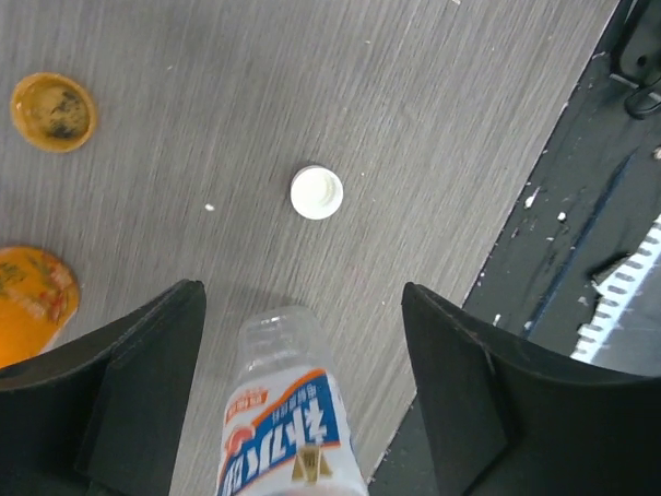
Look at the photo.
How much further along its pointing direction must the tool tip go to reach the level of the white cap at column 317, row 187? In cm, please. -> 10
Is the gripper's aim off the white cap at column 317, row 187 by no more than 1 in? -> Nope.
